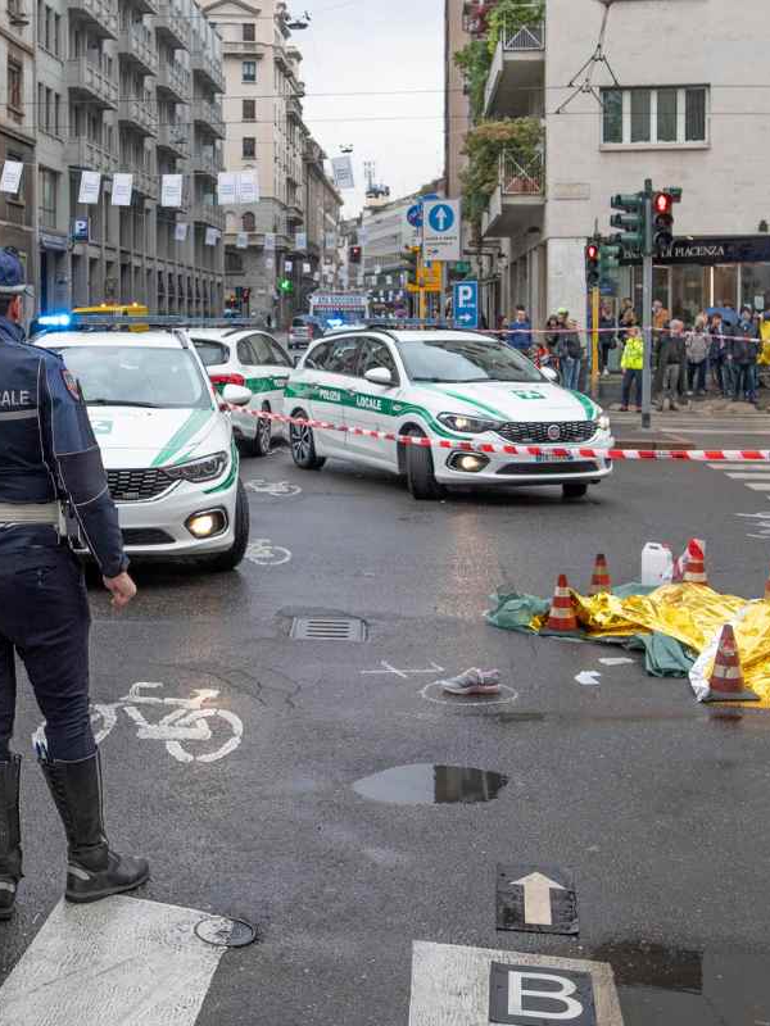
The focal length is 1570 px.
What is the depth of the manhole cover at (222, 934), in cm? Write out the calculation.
Endpoints: (193, 927), (258, 938)
Physical size ~ 18.8 cm
Size in pixels = sqrt((258 - 193)**2 + (938 - 927)**2) = 66 px
Depth = focal length * physical size / size in pixels = 1570 * 18.8 / 66 = 447.2 cm
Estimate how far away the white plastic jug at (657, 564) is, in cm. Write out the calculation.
Endpoints: (655, 541), (655, 587)
Physical size ~ 28.6 cm
Size in pixels = 587 - 541 = 46 px
Depth = focal length * physical size / size in pixels = 1570 * 28.6 / 46 = 976.1 cm
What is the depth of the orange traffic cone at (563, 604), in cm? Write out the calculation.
Endpoints: (565, 574), (557, 634)
Physical size ~ 34.2 cm
Size in pixels = sqrt((565 - 557)**2 + (634 - 574)**2) = 61 px
Depth = focal length * physical size / size in pixels = 1570 * 34.2 / 61 = 880.2 cm
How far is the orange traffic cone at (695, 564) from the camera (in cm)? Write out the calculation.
Endpoints: (696, 538), (696, 583)
Physical size ~ 28.1 cm
Size in pixels = 583 - 538 = 45 px
Depth = focal length * physical size / size in pixels = 1570 * 28.1 / 45 = 980.4 cm
